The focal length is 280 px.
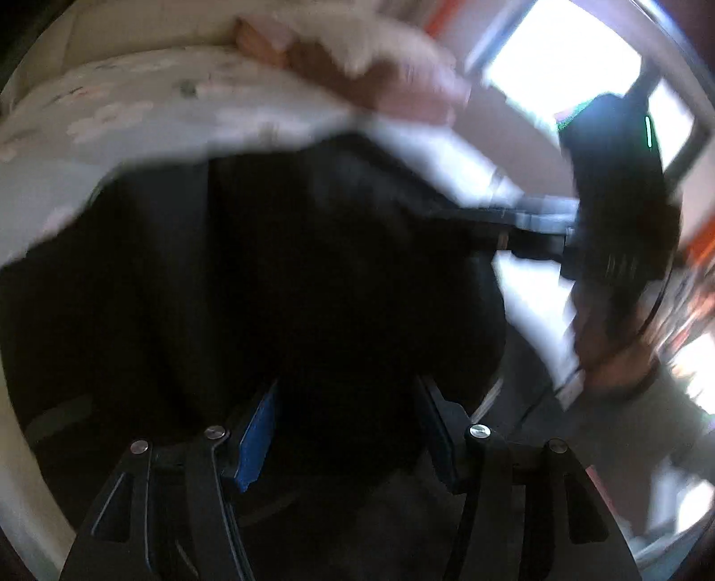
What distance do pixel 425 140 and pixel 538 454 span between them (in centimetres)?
95.8

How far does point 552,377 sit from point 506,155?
1651 mm

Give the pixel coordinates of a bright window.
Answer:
(568, 58)

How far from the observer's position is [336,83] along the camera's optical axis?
714 millimetres

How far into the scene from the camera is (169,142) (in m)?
0.302

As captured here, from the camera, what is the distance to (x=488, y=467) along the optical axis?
58 mm

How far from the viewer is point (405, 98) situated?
709 millimetres

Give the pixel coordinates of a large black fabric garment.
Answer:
[277,277]

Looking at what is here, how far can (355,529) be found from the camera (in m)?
0.142

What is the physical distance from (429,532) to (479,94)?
212.0 cm

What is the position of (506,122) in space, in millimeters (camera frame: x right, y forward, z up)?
(996, 1295, 1182)

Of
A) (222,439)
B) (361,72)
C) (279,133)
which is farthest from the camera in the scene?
(361,72)

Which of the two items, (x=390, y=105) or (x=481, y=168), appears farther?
(x=481, y=168)

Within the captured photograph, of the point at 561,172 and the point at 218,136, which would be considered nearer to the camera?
the point at 218,136

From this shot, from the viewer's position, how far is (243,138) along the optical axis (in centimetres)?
37.4

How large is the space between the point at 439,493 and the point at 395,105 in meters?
0.964

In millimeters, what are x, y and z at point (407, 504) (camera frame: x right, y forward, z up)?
(42, 166, -152)

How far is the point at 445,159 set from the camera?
0.746 meters

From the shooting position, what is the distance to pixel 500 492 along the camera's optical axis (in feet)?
0.160
